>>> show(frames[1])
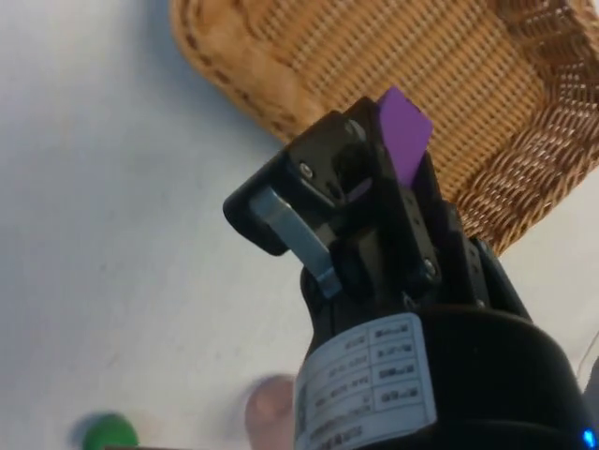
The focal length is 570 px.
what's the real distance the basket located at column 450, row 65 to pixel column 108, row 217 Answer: 0.262 m
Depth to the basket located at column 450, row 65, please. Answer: 0.404 m
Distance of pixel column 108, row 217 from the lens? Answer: 0.396 m
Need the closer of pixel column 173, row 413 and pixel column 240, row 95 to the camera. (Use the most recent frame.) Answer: pixel column 240, row 95
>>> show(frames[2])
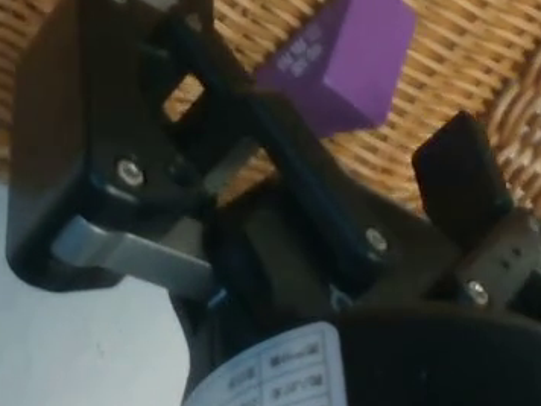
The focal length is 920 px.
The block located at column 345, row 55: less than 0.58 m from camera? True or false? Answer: true
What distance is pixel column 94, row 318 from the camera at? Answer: 0.351 m
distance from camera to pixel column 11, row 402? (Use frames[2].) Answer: 0.359 m
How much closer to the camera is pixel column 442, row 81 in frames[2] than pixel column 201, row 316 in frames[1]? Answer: 0.126 m
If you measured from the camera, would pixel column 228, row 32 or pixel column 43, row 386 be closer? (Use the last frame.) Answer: pixel column 228, row 32
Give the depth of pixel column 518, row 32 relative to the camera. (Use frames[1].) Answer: 0.403 m
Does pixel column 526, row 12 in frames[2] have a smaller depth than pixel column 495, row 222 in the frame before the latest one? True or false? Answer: true
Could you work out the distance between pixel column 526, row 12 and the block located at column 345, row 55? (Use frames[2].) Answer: 0.083 m
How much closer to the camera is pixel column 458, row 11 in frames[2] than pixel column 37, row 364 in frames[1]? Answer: 0.117 m
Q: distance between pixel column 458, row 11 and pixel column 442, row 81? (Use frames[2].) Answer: 0.026 m
